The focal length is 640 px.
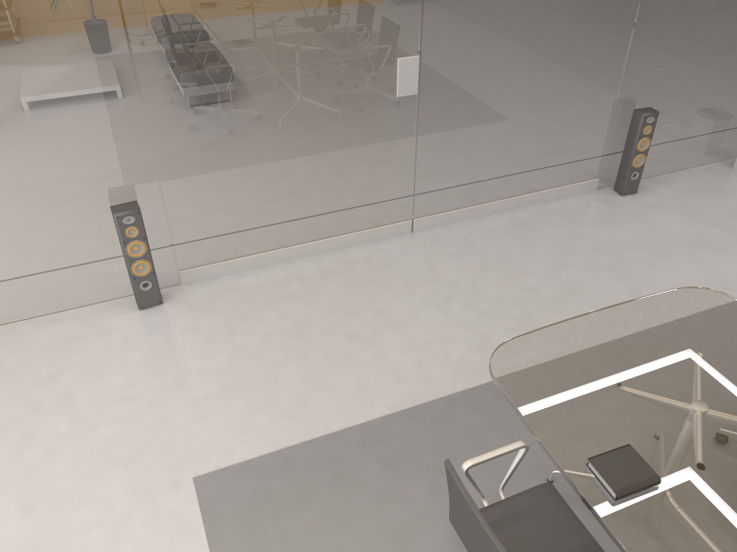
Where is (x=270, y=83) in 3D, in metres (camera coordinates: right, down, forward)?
(-0.58, -1.13, 3.75)

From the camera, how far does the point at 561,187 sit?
5.15m

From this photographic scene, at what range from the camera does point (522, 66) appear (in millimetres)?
4374

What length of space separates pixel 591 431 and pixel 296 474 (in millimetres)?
1410

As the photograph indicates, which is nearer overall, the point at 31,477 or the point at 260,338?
the point at 31,477

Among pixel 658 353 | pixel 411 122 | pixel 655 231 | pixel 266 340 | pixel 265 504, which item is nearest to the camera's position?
pixel 658 353

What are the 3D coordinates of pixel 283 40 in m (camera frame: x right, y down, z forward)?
(-0.49, -1.35, 3.64)

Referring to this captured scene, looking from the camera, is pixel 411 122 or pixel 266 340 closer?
pixel 266 340

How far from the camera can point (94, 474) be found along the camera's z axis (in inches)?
120

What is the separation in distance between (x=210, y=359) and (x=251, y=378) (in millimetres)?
301

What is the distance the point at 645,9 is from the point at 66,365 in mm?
4500

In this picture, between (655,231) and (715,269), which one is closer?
(715,269)

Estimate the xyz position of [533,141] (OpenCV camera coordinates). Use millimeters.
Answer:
(1238, -1011, 4783)

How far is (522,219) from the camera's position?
4.96 metres

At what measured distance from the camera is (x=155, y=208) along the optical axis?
3.92 m

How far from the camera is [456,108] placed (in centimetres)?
435

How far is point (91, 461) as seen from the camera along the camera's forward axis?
3.12m

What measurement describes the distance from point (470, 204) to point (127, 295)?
2553mm

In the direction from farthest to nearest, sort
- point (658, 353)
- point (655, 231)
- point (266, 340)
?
point (655, 231) > point (266, 340) > point (658, 353)

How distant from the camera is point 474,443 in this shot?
3195 millimetres

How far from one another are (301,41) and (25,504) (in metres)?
2.79

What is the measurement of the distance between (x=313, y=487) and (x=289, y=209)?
6.40 ft

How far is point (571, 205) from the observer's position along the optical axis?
513 centimetres
